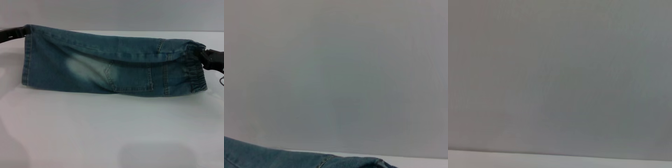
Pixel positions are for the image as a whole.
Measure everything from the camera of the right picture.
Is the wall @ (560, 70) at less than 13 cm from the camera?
No

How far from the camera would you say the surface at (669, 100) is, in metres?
About 0.374 m

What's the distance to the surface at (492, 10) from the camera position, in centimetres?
About 23.1 cm

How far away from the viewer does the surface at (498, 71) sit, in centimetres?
About 27.3 cm

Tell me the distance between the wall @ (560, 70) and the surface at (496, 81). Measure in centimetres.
About 8.6 cm

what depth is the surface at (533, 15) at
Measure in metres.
About 0.240 m

